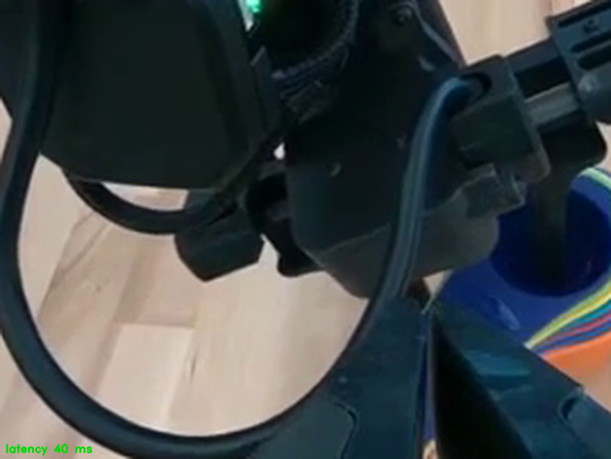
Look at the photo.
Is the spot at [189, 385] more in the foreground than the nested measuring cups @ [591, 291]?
no
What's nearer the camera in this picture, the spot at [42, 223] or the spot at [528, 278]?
the spot at [528, 278]
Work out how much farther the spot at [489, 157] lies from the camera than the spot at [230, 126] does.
0.038 metres
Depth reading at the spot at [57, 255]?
0.429 metres
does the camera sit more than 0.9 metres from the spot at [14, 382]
no
